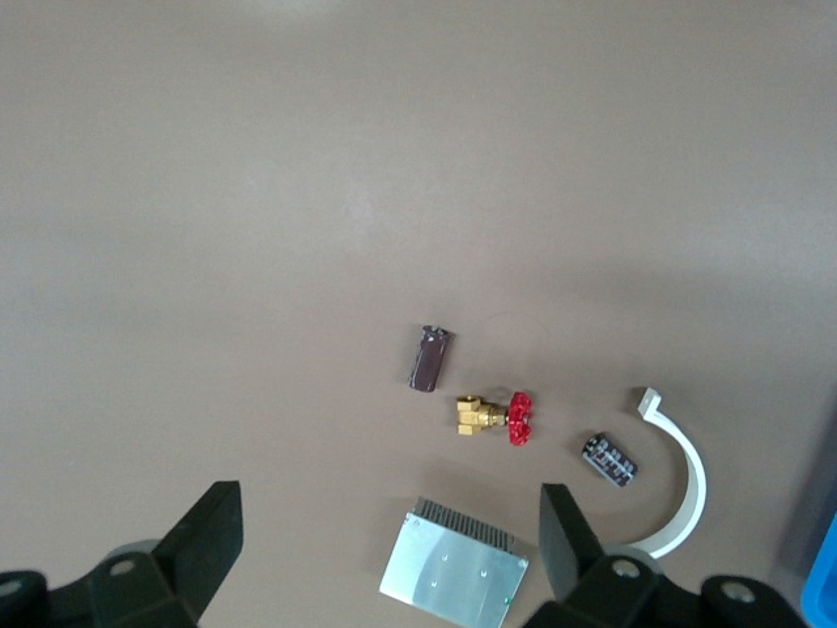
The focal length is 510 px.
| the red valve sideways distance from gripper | Right by 10.3 cm |
